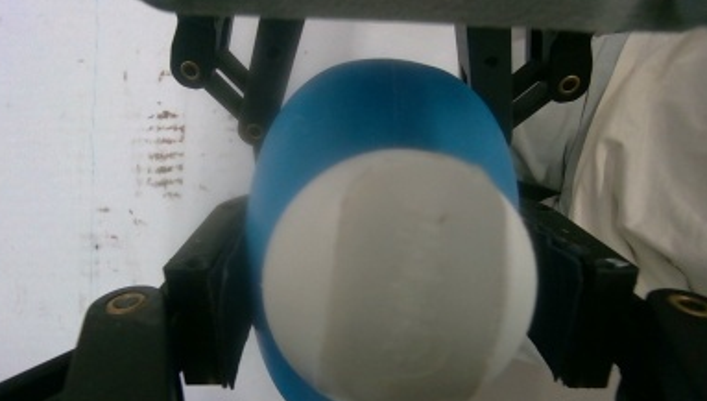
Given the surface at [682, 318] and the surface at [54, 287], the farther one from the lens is the surface at [54, 287].
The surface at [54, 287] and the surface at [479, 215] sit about 387 millimetres from each other.
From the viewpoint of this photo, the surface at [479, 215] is 65 millimetres away.
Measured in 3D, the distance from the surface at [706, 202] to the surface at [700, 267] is 58 millimetres.
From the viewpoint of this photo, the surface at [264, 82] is 106 millimetres away.
